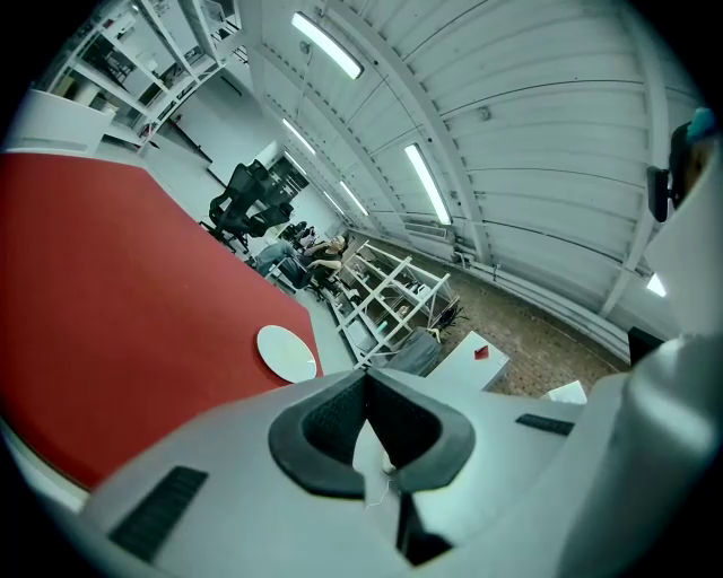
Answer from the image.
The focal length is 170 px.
[request] Find the distance between the spot at column 442, row 263 and the plate at column 287, row 353. Tell me briefly.
[reply] 317 cm or so.
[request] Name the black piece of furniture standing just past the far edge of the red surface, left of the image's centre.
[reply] It is a black office chair.
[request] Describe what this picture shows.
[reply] A fisheye view from a gripper with dark jaws shows a red surface with a round white disc on it, in a workshop-like room with office chairs, white shelving, seated people and a brick wall.
[request] Need depth of the spot at column 442, row 263 from the camera. Tell me briefly.
[reply] Roughly 292 cm.
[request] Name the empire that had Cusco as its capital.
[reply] The Inca Empire
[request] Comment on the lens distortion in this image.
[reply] Strong fisheye distortion with dark corners
[request] Kindly provide the distance between the spot at column 451, row 206 and the spot at column 270, row 143. Tell me briefly.
[reply] About 409 cm apart.
